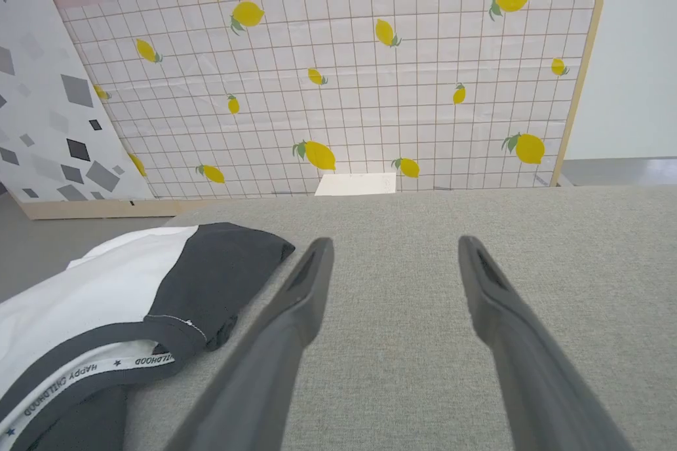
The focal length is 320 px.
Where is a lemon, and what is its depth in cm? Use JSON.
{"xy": [321, 158], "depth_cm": 93.1}
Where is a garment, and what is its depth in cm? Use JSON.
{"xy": [161, 284], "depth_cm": 24.3}
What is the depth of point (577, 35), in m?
0.72
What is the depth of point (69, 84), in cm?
82.2
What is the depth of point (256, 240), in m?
0.31
